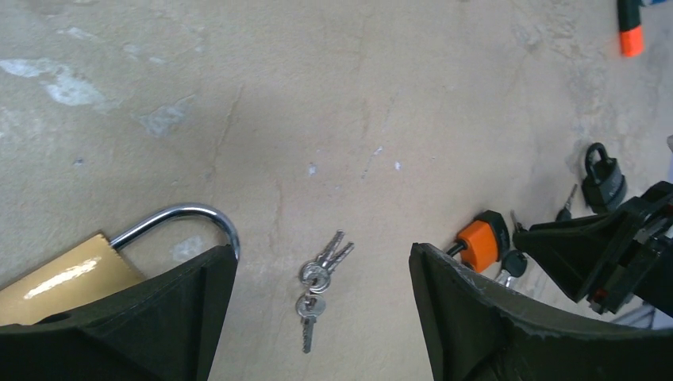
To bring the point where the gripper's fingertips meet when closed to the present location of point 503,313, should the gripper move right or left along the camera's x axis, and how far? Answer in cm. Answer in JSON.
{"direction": "right", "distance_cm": 4.3}

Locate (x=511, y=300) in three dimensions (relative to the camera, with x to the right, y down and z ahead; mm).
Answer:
(42, 26, 84)

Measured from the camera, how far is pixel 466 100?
28.3 cm

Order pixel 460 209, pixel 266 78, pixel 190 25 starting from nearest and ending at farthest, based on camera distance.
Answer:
pixel 190 25 → pixel 266 78 → pixel 460 209

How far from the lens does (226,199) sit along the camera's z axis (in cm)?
19.0

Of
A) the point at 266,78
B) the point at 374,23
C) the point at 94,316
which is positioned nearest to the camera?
the point at 94,316

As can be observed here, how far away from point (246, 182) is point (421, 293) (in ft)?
0.37

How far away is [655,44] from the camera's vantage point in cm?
47.6

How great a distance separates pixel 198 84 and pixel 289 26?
0.205 feet

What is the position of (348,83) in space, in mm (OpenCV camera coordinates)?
(5, -71, 220)

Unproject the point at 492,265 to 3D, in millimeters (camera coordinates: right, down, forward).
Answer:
(151, 72, 339)

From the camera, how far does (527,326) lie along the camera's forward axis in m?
0.06

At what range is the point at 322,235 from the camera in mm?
227

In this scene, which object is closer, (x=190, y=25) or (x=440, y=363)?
(x=440, y=363)

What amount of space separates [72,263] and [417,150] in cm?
21.8

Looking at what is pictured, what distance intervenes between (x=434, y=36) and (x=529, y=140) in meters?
0.16

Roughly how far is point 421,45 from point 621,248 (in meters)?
0.21

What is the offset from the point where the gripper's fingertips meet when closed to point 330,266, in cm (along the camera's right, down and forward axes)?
(0.0, 2.4, 8.4)

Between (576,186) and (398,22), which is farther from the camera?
(576,186)

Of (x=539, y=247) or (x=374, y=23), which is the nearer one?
(x=374, y=23)

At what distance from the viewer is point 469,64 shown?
27.9 cm

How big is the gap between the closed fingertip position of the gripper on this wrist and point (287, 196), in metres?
0.07

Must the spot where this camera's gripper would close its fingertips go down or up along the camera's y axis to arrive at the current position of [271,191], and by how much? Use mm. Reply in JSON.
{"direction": "up", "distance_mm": 26}

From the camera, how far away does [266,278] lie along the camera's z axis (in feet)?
0.69

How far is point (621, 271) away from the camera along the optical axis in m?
0.25

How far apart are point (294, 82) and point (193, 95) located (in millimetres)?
57

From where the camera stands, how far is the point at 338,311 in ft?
0.80
